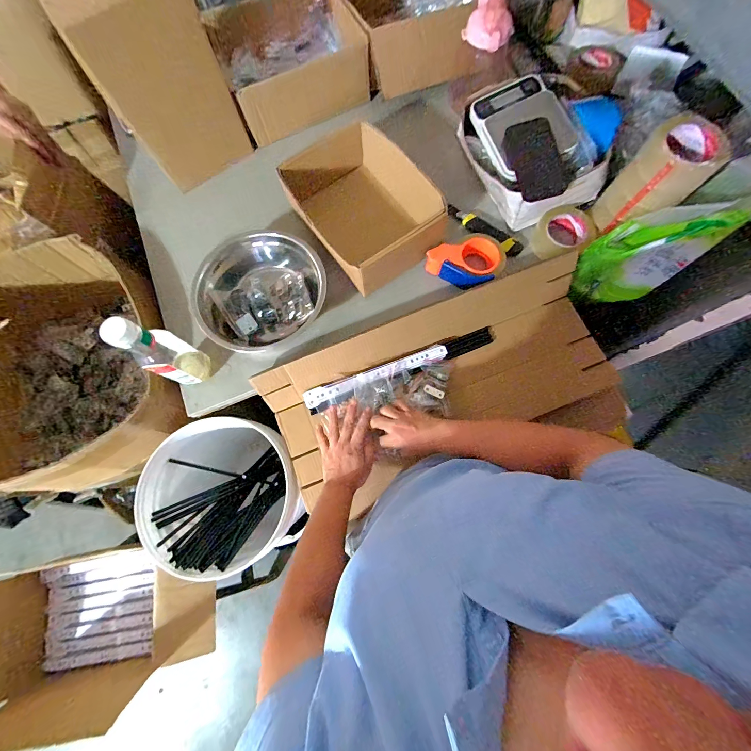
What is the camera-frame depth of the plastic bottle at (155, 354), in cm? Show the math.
Edge pixels: (99, 327), (212, 373)
Physical size across the view ≈ 20.8 cm
Size in pixels = sqrt((212 - 99)^2 + (373 - 327)^2) = 122 px
Focal length ≈ 320 px
Distance = focal length * physical size / size in pixels = 320 * 20.8 / 122 = 54.6 cm
